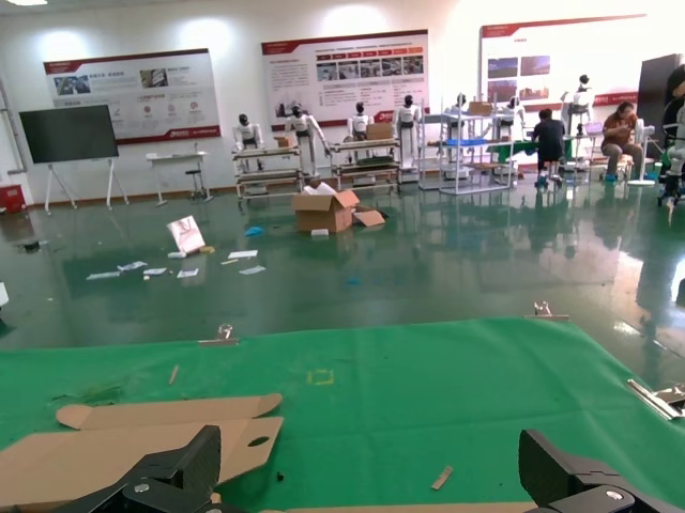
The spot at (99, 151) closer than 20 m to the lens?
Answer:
Yes.
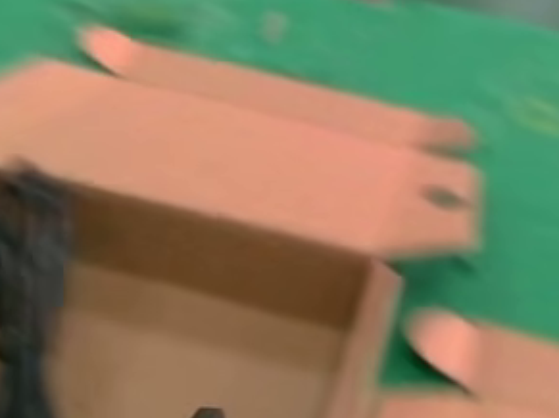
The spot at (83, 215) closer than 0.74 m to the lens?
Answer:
Yes.
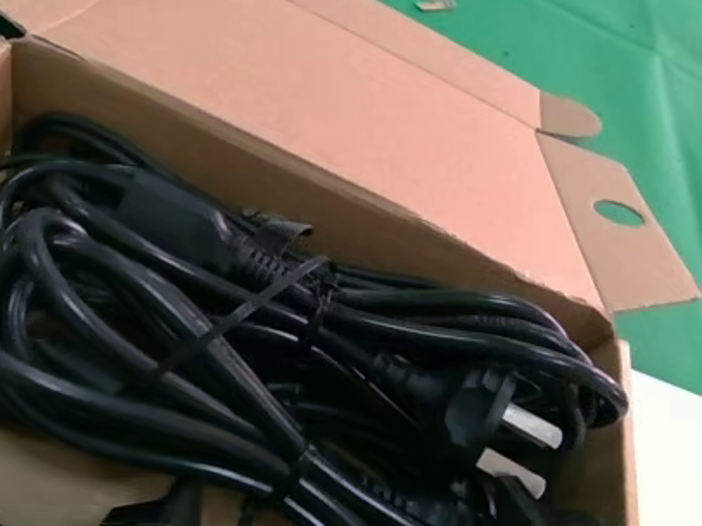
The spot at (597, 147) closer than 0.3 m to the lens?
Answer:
No.
